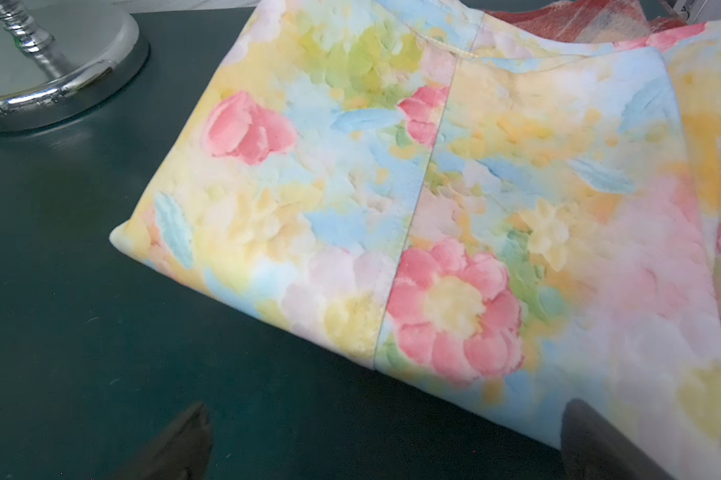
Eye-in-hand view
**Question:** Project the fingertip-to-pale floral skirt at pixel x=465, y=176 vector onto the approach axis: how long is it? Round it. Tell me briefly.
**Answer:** 9cm from the fingertips.

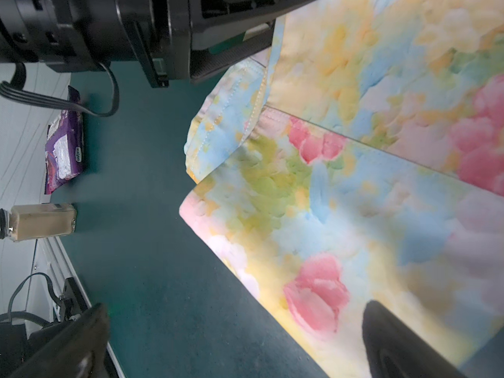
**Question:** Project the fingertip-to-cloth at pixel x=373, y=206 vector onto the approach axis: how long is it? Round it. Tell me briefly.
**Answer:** 6cm from the fingertips.

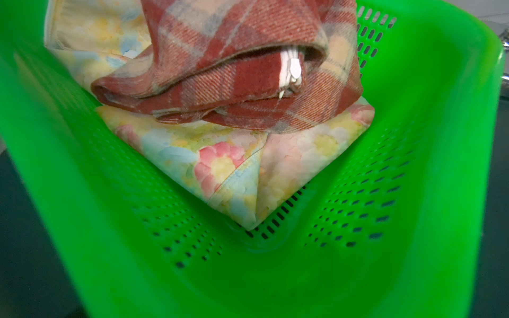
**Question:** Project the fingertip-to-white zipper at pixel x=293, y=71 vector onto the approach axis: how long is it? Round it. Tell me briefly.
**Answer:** 4cm from the fingertips.

